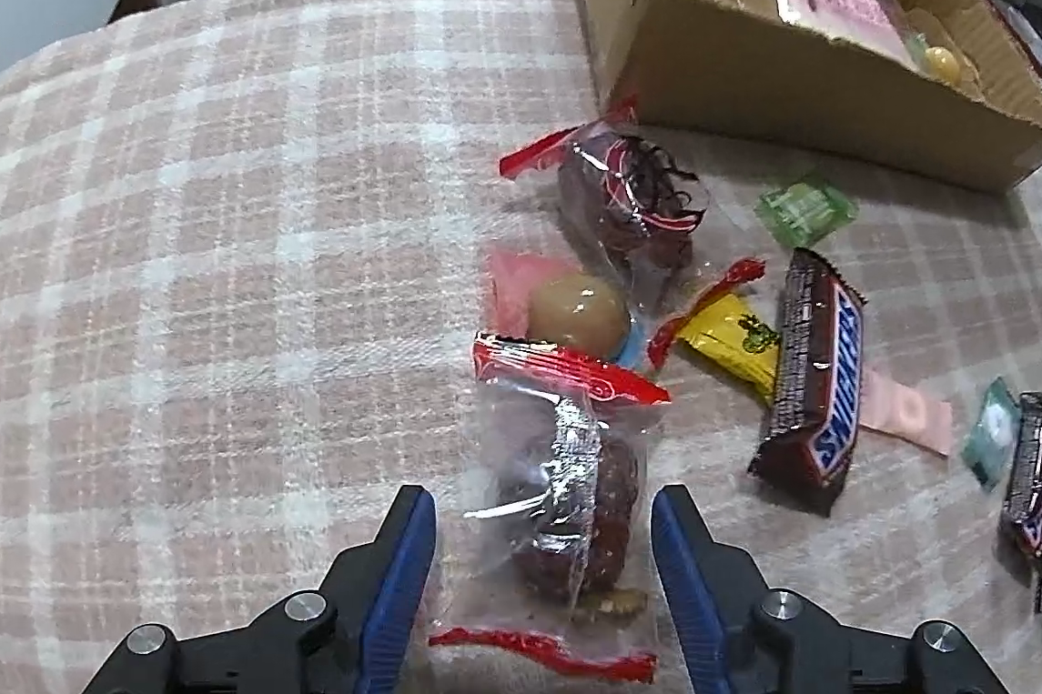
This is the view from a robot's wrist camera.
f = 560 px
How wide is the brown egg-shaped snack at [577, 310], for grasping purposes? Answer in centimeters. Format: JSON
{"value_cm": 2.8}
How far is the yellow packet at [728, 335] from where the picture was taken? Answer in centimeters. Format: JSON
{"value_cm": 16.3}
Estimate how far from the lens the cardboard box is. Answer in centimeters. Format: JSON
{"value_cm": 15.1}
